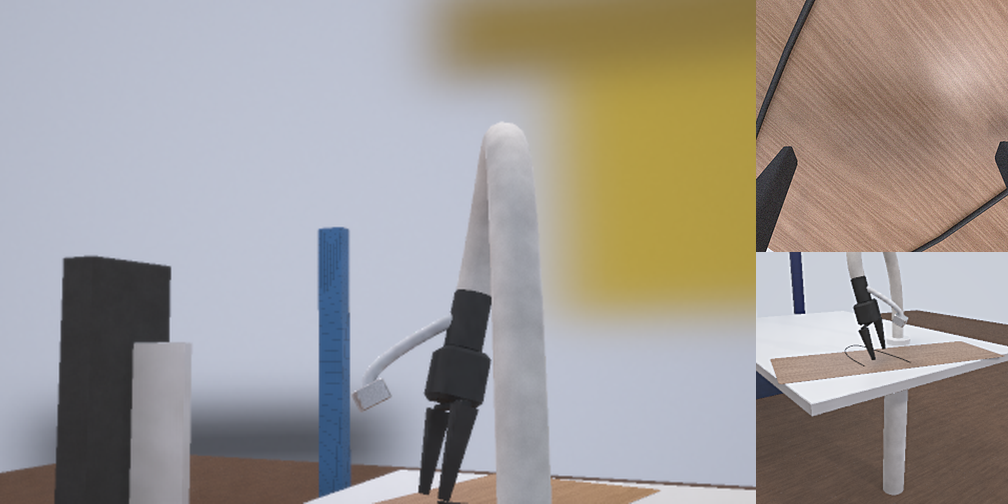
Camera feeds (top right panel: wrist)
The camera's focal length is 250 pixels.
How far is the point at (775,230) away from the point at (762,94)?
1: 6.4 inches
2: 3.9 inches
2
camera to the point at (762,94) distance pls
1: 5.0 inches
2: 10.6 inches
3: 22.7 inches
1
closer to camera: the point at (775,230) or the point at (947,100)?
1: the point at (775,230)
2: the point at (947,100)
2
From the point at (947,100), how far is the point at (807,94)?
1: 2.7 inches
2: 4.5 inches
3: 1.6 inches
1
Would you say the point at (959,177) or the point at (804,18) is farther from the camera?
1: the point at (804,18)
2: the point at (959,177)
2
